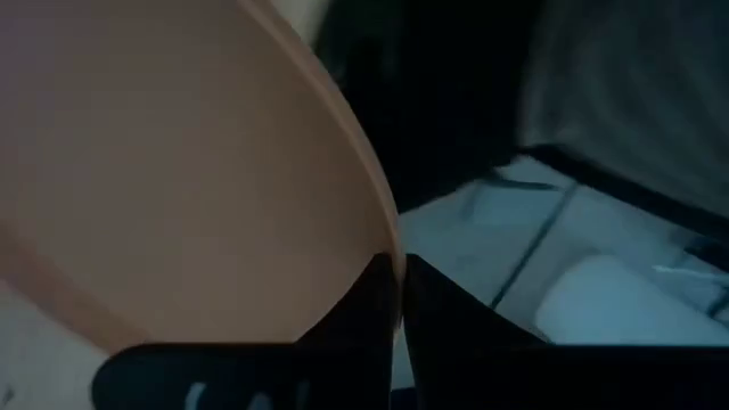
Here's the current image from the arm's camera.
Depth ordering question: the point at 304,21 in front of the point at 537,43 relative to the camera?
Yes
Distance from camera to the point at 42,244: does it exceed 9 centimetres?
Yes
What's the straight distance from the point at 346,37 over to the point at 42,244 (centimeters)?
~17.7 centimetres
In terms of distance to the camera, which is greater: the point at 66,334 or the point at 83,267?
The point at 66,334
